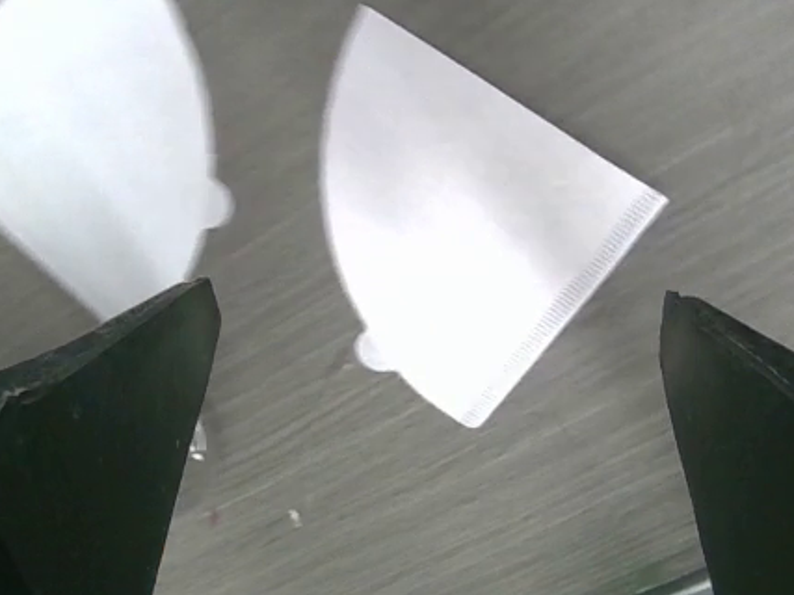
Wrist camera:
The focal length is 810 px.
In reality, the white paper coffee filter at (486, 220) is 4.1 in wide.
From the lens, the white paper coffee filter at (486, 220) is about 11.0 in away.
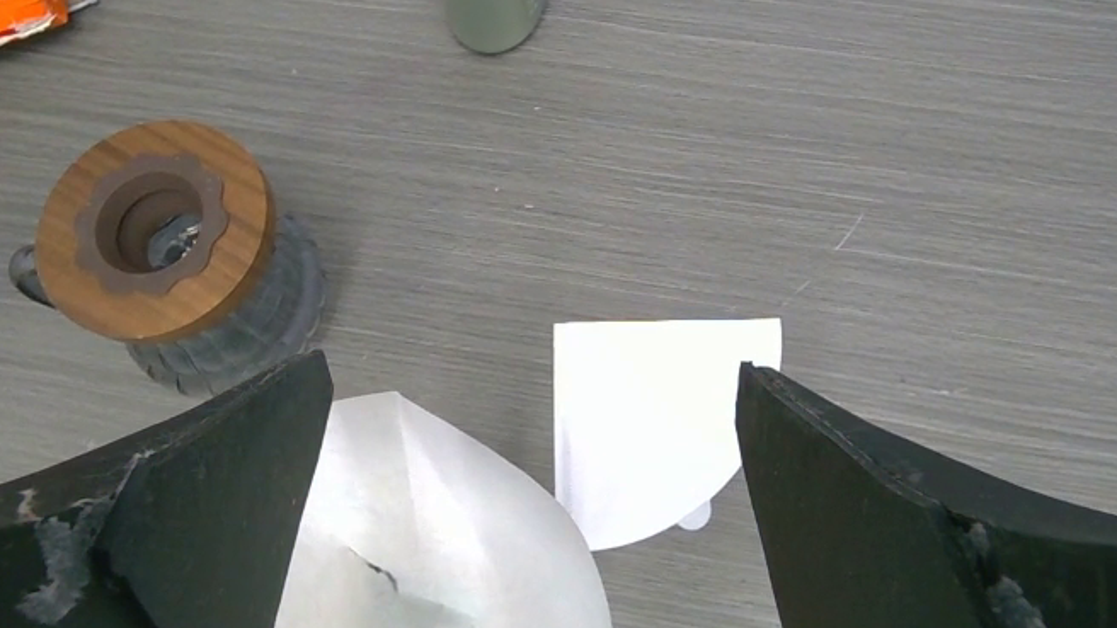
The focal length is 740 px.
In reality, the round wooden disc is 4.0 in wide.
From the lens, the round wooden disc is about 11.7 in away.
